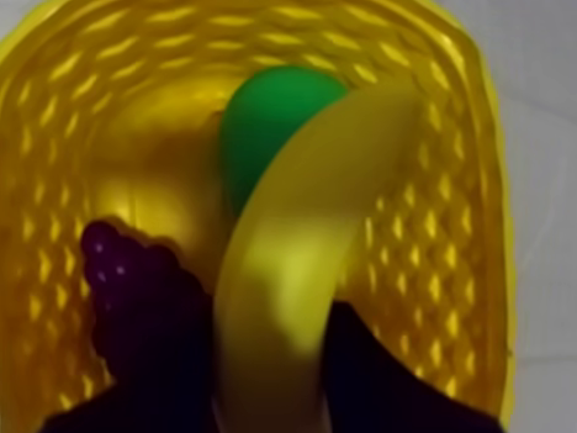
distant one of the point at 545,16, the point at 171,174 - the point at 545,16
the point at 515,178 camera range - 27.9 centimetres
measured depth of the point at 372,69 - 18.6 centimetres
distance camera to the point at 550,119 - 28.8 centimetres
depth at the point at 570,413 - 28.4 centimetres
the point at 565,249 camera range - 28.6 centimetres
